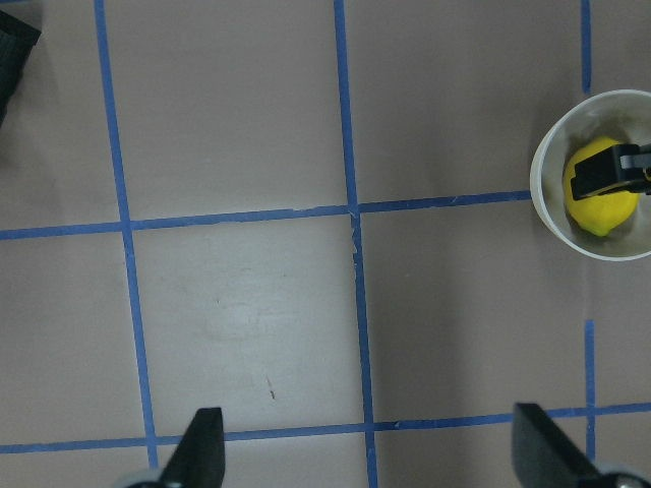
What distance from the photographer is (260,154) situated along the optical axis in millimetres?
489

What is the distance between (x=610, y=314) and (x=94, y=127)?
1.896ft

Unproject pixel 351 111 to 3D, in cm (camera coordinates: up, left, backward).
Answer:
(13.3, -1.8, -48.1)

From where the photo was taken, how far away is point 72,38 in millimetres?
472

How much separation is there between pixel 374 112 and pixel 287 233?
153mm

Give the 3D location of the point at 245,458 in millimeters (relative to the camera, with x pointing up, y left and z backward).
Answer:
(-245, 100, -541)

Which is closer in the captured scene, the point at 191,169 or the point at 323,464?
the point at 191,169

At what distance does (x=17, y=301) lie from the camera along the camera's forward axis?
1.693ft

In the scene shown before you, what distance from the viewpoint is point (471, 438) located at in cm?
53.5

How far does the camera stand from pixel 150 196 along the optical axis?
1.629ft

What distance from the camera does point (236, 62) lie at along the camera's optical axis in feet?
1.56

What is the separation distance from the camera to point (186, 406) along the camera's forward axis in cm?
53.1

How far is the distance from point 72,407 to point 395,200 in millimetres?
426

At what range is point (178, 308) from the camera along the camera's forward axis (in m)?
0.51

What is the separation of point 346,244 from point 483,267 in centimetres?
14.8

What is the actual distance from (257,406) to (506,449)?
284mm

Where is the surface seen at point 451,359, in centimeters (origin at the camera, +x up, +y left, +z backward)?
(-12.7, -12.8, -52.1)

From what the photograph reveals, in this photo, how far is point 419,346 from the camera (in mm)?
519

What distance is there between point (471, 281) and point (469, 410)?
0.15 meters

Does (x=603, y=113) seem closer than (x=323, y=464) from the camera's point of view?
Yes

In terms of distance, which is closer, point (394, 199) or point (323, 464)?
point (394, 199)
